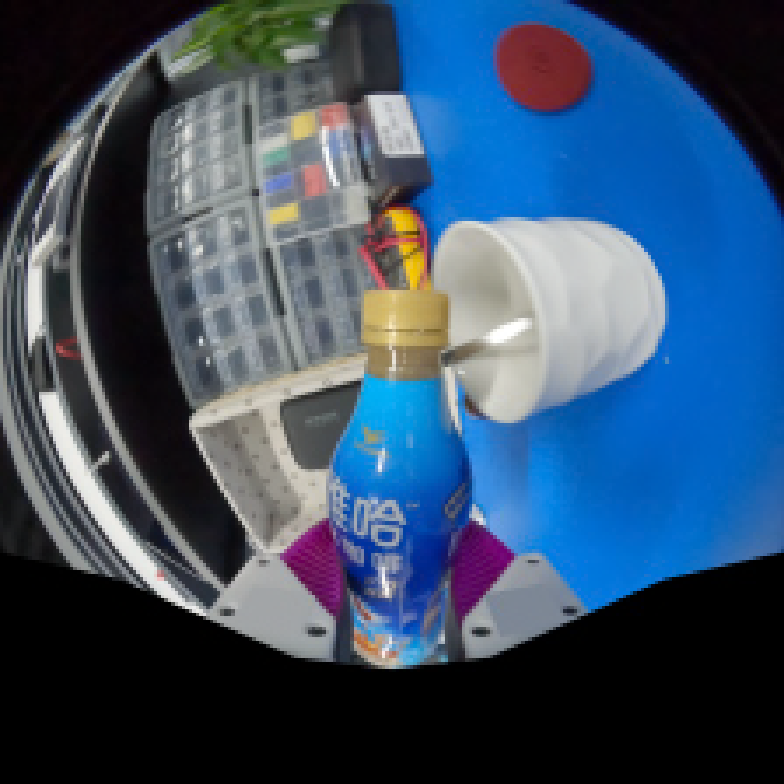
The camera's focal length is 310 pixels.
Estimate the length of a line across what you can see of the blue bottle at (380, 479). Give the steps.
Physical size ~ 4.5 cm
Opposite edges: (330, 479), (470, 479)
Apparent size = 470 - 330 = 140 px
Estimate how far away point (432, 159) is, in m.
0.255
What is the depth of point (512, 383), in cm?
12.2
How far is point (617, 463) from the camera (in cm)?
15.7
